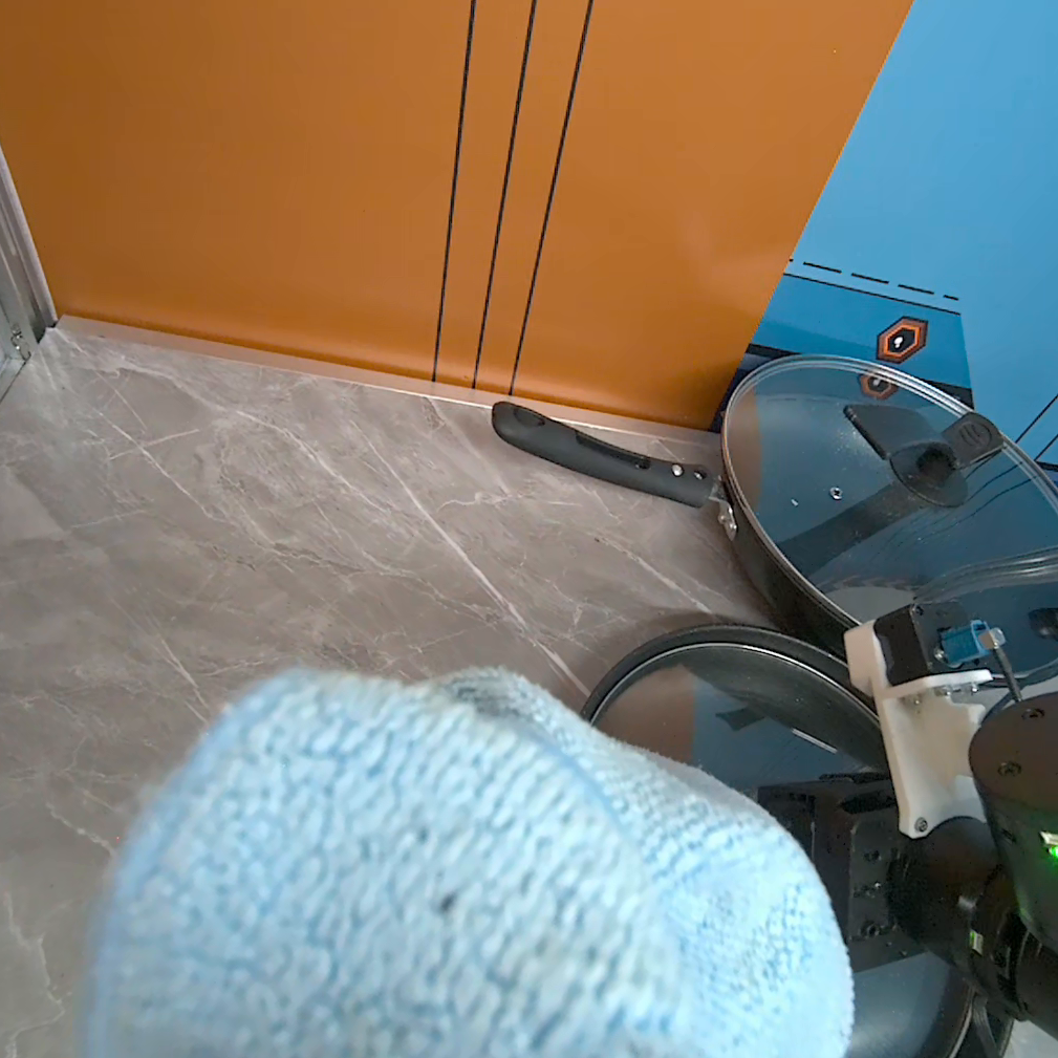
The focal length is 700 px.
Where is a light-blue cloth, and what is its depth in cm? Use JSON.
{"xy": [425, 899], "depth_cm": 7.2}
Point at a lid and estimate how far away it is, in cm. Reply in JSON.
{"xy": [893, 522], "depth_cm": 54.9}
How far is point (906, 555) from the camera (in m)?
0.575
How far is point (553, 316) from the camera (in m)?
0.611
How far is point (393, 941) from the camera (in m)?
0.071
